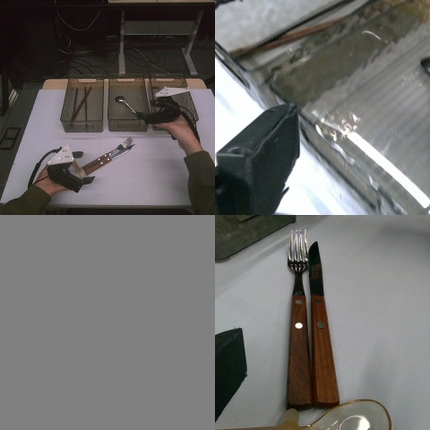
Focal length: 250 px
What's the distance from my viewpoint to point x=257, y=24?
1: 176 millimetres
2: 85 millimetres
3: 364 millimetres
3
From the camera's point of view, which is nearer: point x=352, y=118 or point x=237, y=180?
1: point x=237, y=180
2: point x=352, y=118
1
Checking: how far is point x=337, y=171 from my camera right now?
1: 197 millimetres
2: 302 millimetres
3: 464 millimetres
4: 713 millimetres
1
